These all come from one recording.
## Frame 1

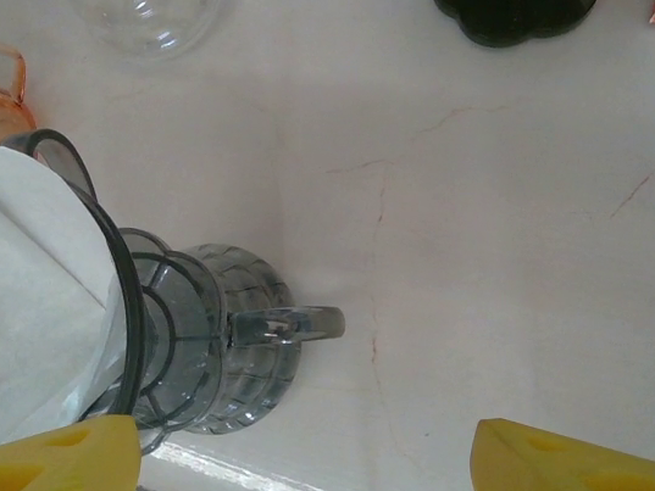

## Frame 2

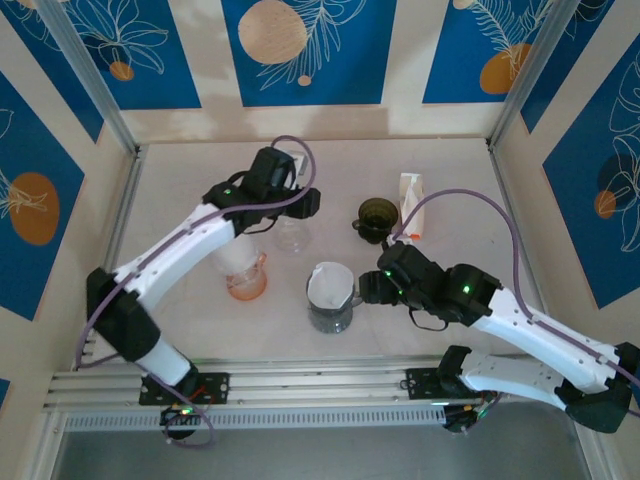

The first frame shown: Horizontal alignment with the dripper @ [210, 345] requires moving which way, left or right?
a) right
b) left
b) left
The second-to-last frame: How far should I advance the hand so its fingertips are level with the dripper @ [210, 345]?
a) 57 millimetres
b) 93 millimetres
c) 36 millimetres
b) 93 millimetres
